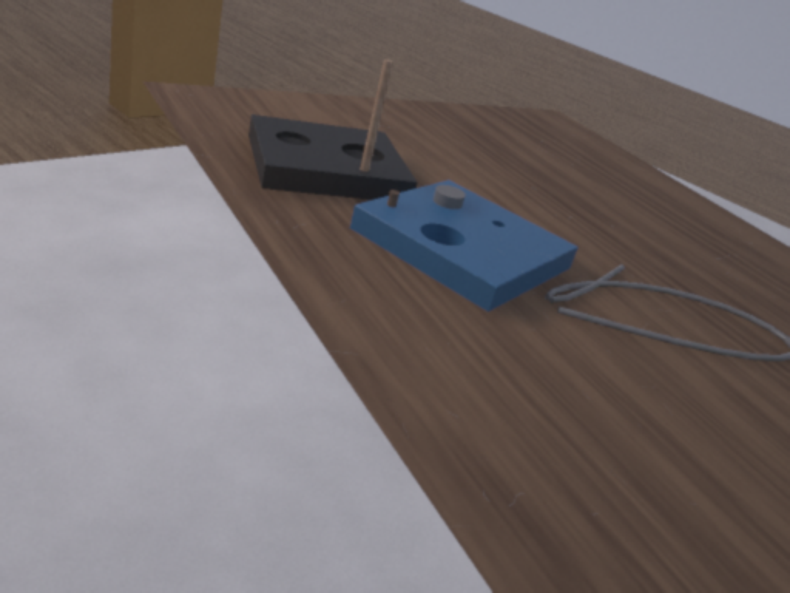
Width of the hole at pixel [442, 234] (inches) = 0.9
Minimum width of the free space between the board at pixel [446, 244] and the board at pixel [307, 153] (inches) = 0.2
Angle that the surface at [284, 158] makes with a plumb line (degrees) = 89
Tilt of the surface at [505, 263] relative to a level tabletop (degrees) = 0
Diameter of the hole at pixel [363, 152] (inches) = 1.0
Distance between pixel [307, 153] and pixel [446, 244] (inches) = 3.8
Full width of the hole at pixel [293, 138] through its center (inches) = 0.8
